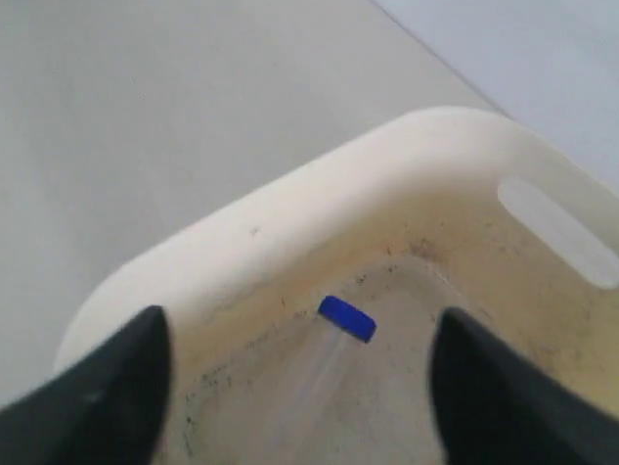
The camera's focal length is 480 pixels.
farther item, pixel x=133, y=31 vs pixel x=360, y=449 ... Pixel x=133, y=31.
